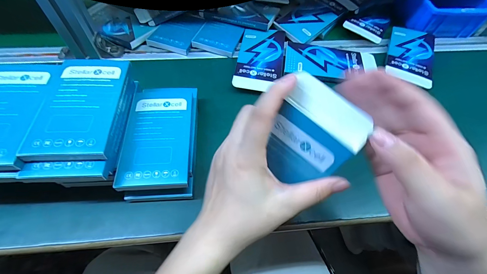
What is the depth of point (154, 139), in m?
0.29
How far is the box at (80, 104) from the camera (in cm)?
26.1
